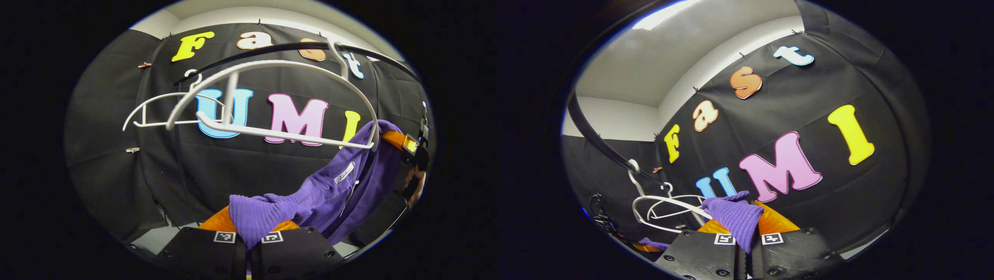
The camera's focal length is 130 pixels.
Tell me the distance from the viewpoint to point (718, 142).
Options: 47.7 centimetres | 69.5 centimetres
69.5 centimetres
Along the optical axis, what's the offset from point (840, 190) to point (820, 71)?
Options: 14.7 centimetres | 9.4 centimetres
9.4 centimetres
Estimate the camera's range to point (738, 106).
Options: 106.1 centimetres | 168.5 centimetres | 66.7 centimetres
66.7 centimetres
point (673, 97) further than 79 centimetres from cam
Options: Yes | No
Yes
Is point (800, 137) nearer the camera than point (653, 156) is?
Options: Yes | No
Yes
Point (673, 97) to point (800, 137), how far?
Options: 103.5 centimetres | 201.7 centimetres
201.7 centimetres
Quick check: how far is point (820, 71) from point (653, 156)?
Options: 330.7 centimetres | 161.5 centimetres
161.5 centimetres
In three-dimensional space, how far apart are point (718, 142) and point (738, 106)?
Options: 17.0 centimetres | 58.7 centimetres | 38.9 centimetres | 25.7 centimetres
25.7 centimetres
